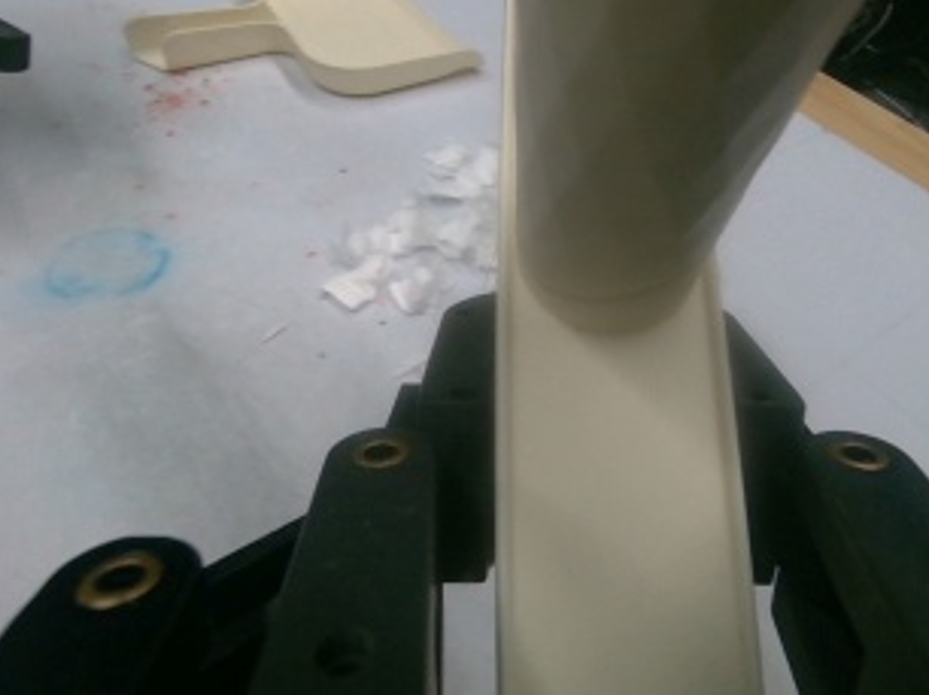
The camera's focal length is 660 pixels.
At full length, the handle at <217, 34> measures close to 8.6cm.
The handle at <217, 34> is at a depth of 38.6cm.
